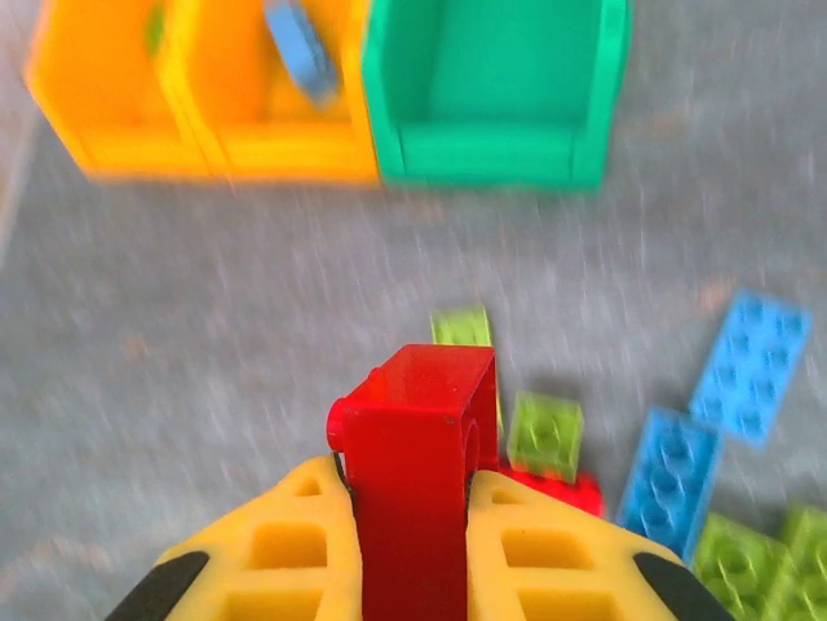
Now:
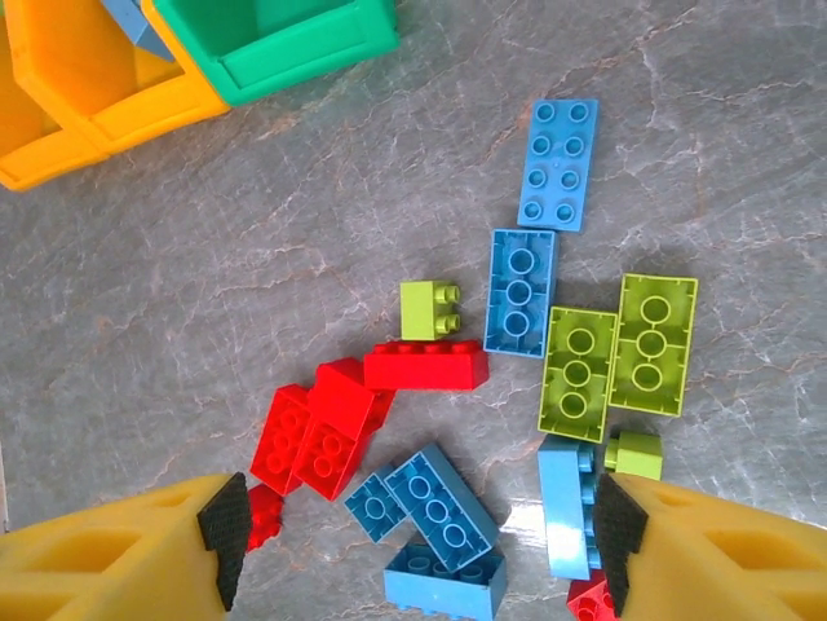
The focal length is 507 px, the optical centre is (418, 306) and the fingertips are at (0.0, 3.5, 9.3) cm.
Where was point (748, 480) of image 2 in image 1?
out of view
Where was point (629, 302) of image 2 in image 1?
[804, 539]
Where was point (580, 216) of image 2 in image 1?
[766, 431]
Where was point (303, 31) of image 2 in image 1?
[507, 146]
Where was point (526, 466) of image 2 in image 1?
out of view
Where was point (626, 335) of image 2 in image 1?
[791, 574]
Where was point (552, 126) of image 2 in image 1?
[757, 328]
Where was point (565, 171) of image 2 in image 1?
[759, 378]
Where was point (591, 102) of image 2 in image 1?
[804, 316]
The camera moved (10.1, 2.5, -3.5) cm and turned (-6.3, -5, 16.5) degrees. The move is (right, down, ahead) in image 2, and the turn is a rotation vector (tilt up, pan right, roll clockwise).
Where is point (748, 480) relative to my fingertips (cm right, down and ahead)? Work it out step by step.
In image 1: out of view, so can't triangulate
Depth by eye: about 24.0 cm
Right of the camera: about 15.8 cm
Down from the camera: about 8.4 cm
Offset = (right, down, depth) - fingertips = (15.8, 8.4, 24.0) - (0.0, 3.5, 9.3) = (15.8, 4.9, 14.7) cm
Between the fingers? no
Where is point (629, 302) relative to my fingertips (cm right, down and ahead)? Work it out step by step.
In image 1: (804, 539)
Lens distortion: small
Corrected for the turn = (804, 539) rotated by (6.3, 5, -16.5) degrees = (910, 362)
Disparity in x = 910 - 629 = 281 px
Pixels from centre = 910 - 418 = 492 px
Depth = (focal length * move right - pixels from centre * move ahead) / disparity = (507 * 10.1 - 492 * (-3.5)) / 281 = (5120.7 - (-1722)) / 281 = 6842.7 / 281 = 24.4 cm
Right of the camera = (x - centre x) * depth / focal length = (629 - 418) * 24.4 / 507 = 10.2 cm
Down from the camera = (y - centre y) * depth / focal length = (302 - 306) * 24.4 / 507 = -0.2 cm
Offset = (right, down, depth) - fingertips = (10.2, -0.2, 24.4) - (0.0, 3.5, 9.3) = (10.2, -3.7, 15.1) cm
Between the fingers? no
